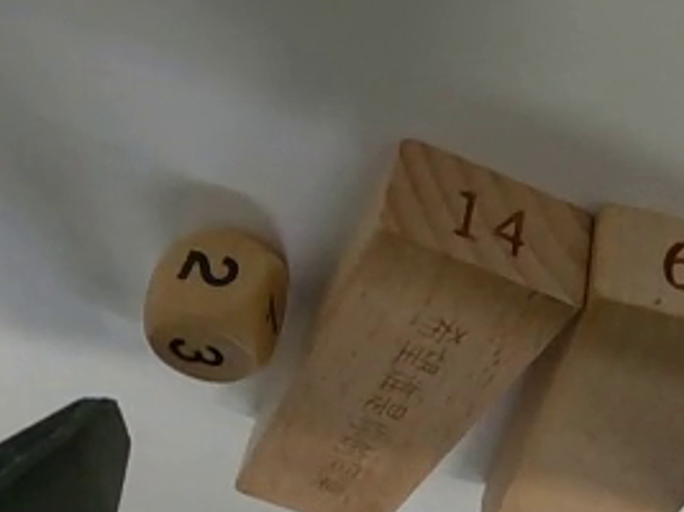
Between the surface at [508, 42] and the surface at [280, 160], the one closer to the camera is the surface at [508, 42].
The small cube located at [211, 308] lies at roughly 0.129 m from the camera.
The surface at [462, 21] sits 0.102 m from the camera.
In this image, the depth of the surface at [162, 131] is roughly 0.125 m.
The camera is separated from the surface at [628, 29] by 0.097 m.
Looking through the camera, the surface at [331, 60] is about 0.110 m away.
In this image, the depth of the surface at [178, 257] is roughly 0.134 m.
